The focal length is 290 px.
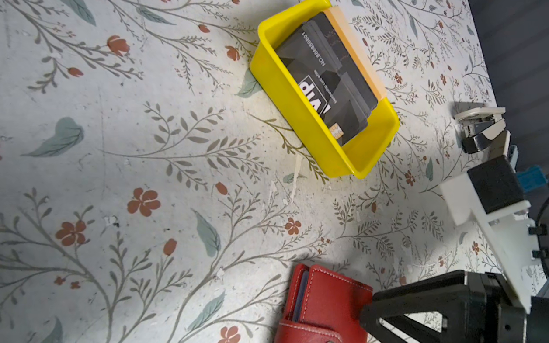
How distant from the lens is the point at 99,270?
0.171 meters

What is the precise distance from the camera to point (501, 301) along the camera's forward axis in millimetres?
147

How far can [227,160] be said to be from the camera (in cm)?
22.4

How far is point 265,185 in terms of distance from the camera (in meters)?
0.234

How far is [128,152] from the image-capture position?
19.5 cm

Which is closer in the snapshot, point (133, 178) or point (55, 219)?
point (55, 219)

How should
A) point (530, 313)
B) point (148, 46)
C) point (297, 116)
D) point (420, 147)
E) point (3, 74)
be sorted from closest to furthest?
1. point (530, 313)
2. point (3, 74)
3. point (148, 46)
4. point (297, 116)
5. point (420, 147)

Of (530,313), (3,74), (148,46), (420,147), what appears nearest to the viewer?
(530,313)

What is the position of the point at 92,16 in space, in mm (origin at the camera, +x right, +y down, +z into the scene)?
(-105, -85, 208)

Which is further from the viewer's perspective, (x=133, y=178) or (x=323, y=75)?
(x=323, y=75)

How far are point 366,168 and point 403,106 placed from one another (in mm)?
169

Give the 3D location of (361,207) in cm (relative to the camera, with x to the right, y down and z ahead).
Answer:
(8.7, 3.4, 27.9)

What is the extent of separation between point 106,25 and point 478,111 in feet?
1.465

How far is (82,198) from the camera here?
17.8 centimetres

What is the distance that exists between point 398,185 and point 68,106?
28.8 cm

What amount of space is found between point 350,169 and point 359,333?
12.1 cm

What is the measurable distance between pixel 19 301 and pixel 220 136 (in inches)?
5.27

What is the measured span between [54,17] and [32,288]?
0.138m

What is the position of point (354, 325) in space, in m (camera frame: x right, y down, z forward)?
(0.063, 0.112, 0.212)

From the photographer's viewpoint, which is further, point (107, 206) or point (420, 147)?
point (420, 147)

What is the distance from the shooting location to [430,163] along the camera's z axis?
365 mm

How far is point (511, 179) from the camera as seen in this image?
0.153 metres

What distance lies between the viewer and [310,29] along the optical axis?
0.236m
